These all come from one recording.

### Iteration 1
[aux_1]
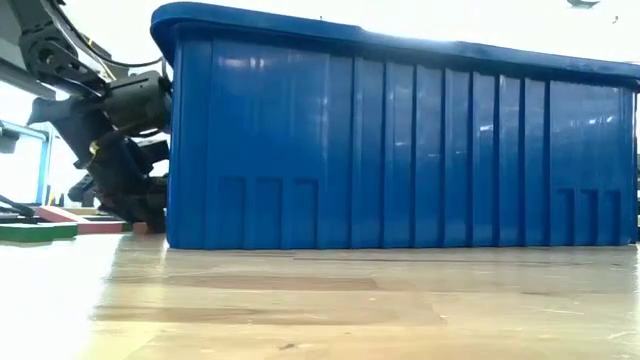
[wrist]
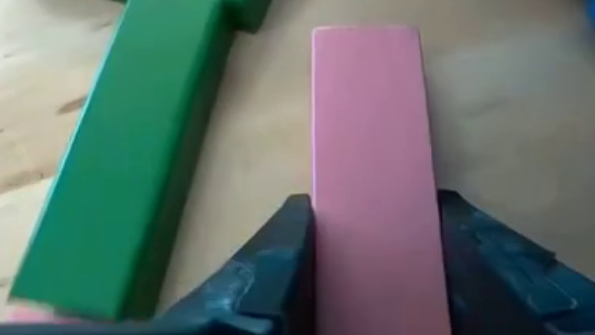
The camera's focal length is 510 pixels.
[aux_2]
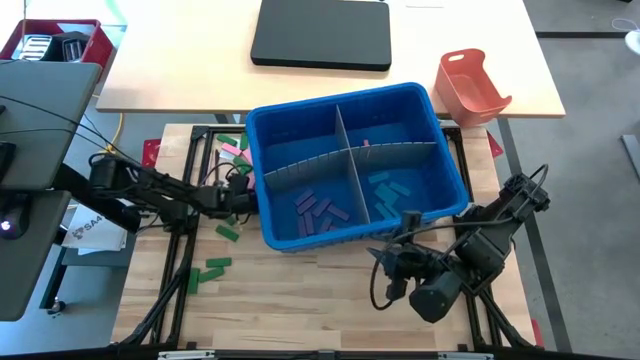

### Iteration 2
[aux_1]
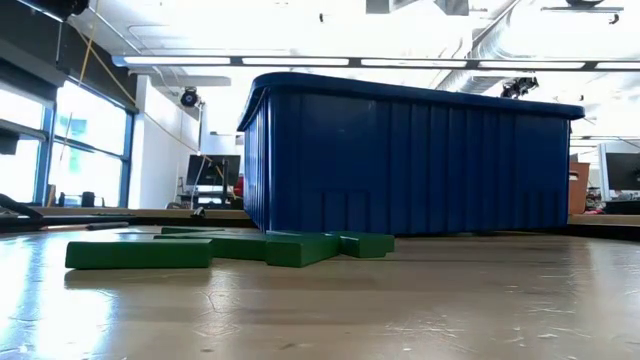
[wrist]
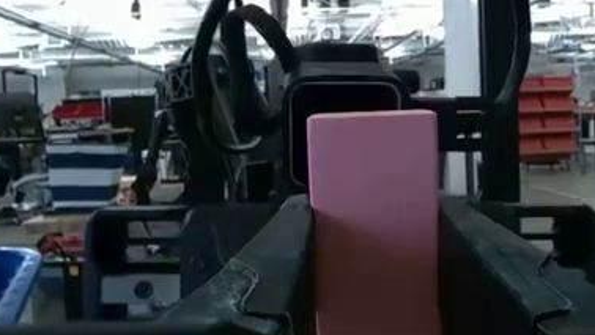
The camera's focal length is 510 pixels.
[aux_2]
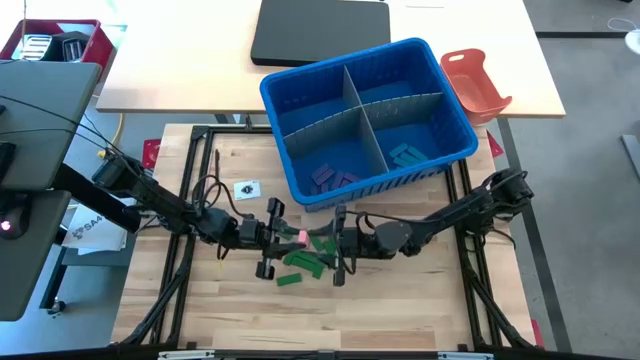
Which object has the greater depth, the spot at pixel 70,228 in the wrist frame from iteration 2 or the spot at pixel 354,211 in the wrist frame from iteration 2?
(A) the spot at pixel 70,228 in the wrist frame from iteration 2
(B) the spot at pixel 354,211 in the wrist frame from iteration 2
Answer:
(A) the spot at pixel 70,228 in the wrist frame from iteration 2
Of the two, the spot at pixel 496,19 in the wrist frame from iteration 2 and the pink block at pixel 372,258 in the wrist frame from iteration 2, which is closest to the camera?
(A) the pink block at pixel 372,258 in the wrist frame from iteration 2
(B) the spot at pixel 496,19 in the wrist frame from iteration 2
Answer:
(A) the pink block at pixel 372,258 in the wrist frame from iteration 2
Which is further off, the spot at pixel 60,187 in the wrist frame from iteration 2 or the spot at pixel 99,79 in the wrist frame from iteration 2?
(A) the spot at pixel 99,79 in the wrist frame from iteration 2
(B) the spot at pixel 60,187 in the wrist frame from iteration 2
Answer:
(A) the spot at pixel 99,79 in the wrist frame from iteration 2
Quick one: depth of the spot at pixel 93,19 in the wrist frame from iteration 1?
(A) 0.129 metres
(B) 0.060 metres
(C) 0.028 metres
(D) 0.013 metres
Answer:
(A) 0.129 metres
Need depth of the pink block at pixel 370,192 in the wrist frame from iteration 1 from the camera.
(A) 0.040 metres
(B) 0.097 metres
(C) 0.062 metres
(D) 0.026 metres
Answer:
(B) 0.097 metres
